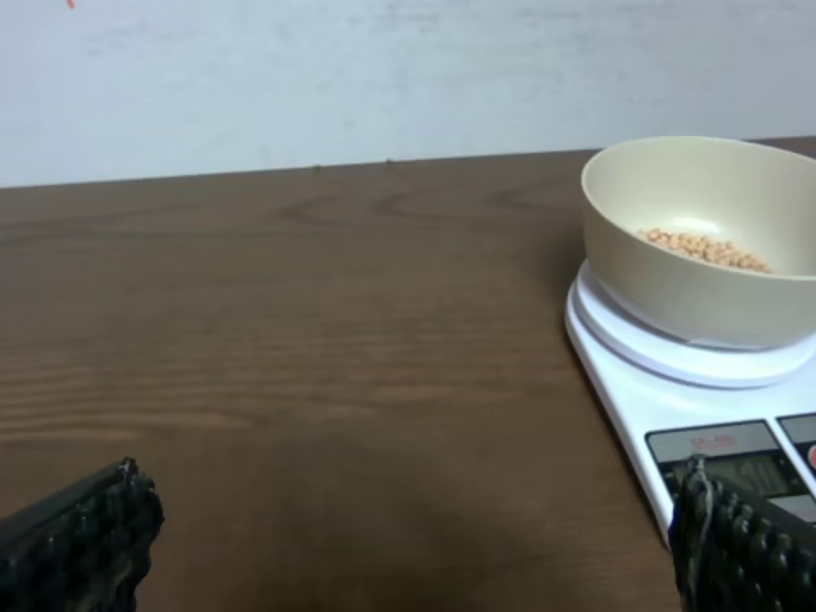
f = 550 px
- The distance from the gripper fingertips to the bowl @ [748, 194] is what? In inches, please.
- 14 inches
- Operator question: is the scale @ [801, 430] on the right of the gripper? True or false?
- True
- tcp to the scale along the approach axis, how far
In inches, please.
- 6 inches
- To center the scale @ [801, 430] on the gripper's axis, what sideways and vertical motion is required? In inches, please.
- 8 inches right and 4 inches down
